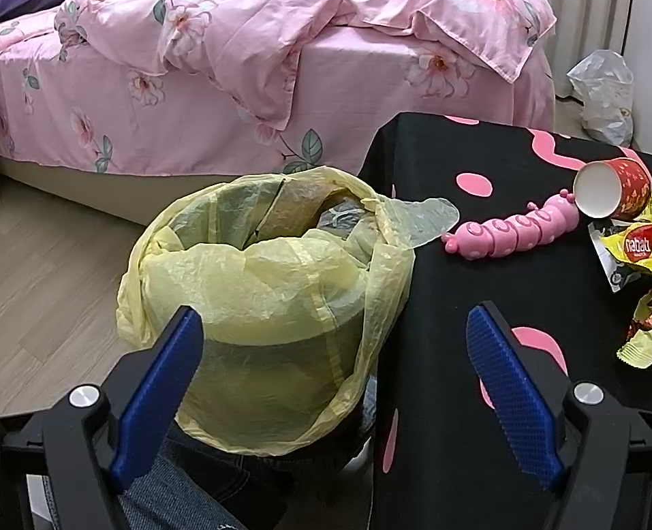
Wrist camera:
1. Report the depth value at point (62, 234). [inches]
45.2
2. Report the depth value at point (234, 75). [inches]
23.6
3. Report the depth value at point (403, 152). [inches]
17.8
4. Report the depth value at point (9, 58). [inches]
36.1
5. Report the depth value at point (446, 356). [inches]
10.0
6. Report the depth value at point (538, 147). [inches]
18.7
